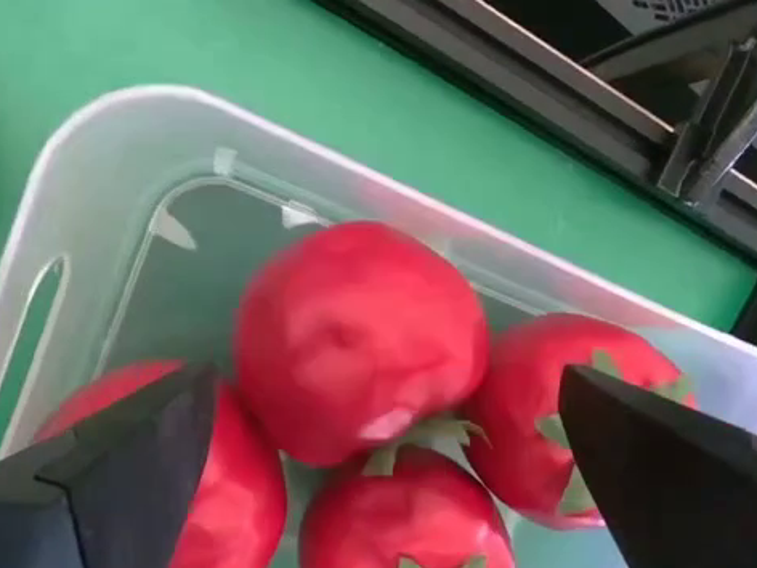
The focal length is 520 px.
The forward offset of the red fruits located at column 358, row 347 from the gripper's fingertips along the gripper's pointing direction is 10 mm.
